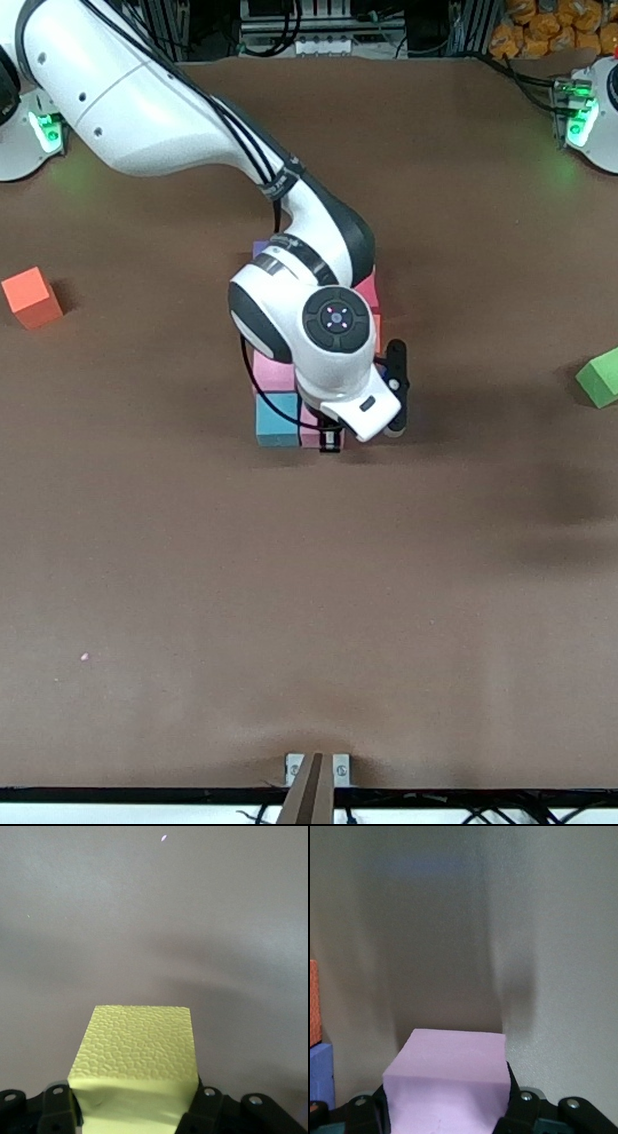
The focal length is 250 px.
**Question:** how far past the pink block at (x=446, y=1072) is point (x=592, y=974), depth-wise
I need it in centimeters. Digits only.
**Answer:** 4.9

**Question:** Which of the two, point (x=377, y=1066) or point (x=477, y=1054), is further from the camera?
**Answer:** point (x=377, y=1066)

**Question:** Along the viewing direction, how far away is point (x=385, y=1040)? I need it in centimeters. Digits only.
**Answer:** 18.2

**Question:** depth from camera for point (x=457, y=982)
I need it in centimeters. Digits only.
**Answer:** 17.2

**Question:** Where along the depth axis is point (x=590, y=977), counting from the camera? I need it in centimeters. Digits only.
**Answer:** 16.5

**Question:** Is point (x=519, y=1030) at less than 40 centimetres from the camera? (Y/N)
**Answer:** Y.

